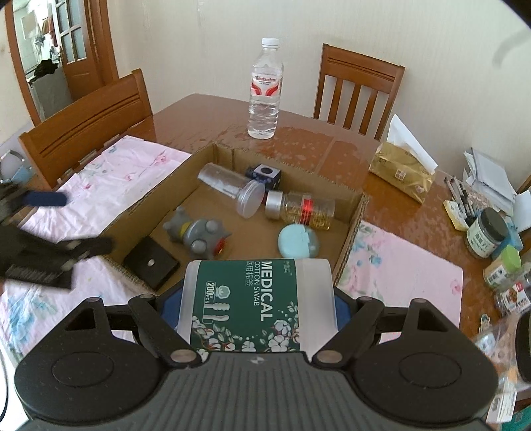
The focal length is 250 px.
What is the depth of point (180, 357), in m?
0.055
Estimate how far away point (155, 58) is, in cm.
133.6
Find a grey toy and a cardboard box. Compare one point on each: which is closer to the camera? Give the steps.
Grey toy: at (203, 237), depth ~ 28.3 cm
Cardboard box: at (253, 238), depth ~ 33.6 cm
Depths: 28.3 < 33.6
Answer: grey toy
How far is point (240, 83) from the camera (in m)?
1.260
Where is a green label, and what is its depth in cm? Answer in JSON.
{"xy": [246, 309], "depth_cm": 10.9}
